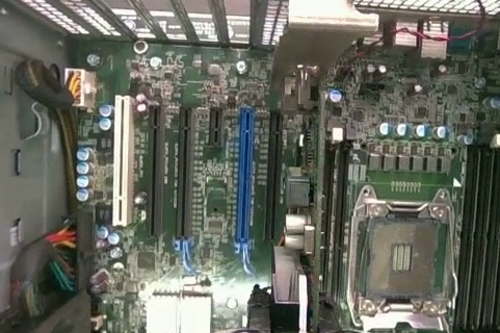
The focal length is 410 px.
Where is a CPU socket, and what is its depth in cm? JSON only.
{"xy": [400, 257], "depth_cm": 29.6}
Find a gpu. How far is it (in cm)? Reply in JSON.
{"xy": [290, 291], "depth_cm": 13.4}
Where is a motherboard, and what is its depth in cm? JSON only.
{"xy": [209, 206], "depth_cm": 28.6}
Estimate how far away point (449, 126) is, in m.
0.29
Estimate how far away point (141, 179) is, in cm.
28.1
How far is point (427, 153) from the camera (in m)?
0.29
